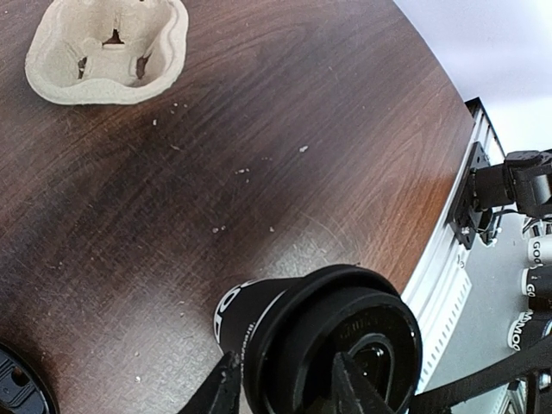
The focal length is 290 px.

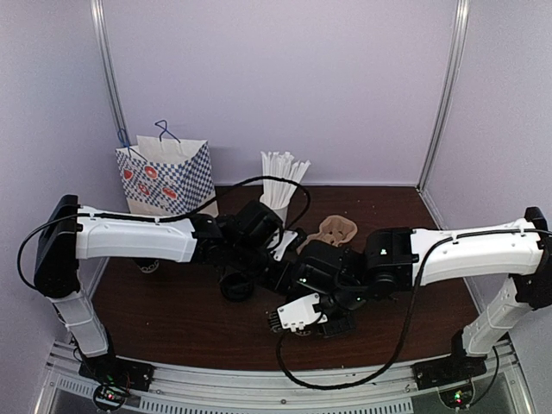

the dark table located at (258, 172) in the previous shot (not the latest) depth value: 22.4 cm
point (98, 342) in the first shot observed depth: 15.3 cm
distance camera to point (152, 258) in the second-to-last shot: 17.9 cm
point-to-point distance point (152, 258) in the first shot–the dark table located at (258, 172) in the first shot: 10.2 cm
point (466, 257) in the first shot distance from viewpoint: 35.8 cm
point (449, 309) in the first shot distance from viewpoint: 32.7 cm
